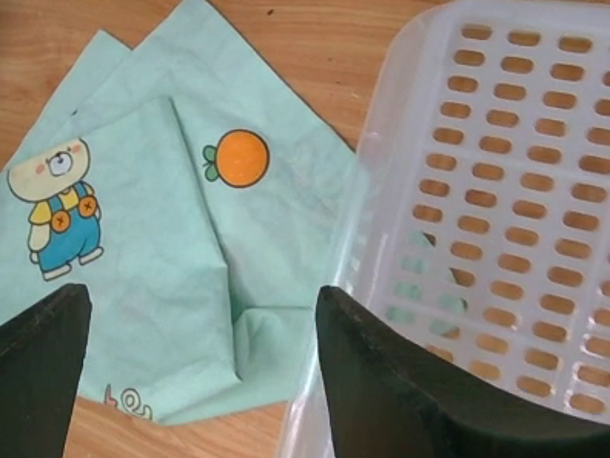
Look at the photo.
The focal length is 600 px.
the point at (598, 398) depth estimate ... 20.4cm.
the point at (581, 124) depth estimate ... 21.0cm.
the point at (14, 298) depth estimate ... 39.1cm.
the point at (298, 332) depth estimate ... 33.4cm.
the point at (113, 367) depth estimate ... 35.7cm.
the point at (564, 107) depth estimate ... 21.3cm.
